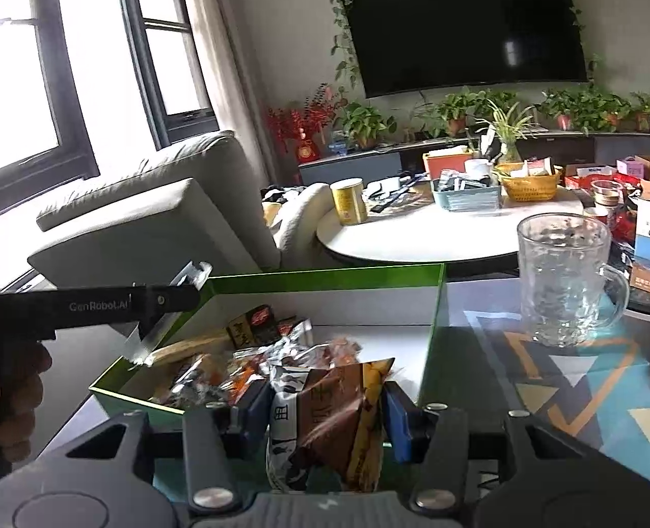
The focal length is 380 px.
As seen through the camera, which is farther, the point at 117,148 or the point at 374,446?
the point at 117,148

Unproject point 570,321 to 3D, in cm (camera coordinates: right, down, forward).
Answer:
(20.9, 4.4, 27.0)

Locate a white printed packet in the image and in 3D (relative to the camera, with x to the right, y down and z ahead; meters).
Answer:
(283, 418), at (-0.014, 0.050, 0.117)

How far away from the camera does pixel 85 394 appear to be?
1.137 m

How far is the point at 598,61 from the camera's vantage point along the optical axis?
1.851m

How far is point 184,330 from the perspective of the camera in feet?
1.296

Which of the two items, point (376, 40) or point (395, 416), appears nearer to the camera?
point (395, 416)

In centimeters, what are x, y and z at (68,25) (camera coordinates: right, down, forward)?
(-120.2, -117.2, 122.0)

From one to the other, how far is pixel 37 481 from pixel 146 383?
326 millimetres

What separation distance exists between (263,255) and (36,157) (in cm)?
109.0

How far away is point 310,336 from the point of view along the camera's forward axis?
0.379 meters

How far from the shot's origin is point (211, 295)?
0.444 m

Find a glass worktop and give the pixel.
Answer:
(484,316)

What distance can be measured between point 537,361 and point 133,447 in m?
0.312

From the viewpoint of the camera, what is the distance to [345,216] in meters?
1.050

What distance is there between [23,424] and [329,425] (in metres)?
0.172

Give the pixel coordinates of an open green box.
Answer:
[433,326]

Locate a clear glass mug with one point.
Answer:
(563,285)

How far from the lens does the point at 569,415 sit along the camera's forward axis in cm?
21.9

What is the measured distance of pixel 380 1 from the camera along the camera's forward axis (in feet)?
6.807

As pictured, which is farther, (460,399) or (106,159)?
(106,159)
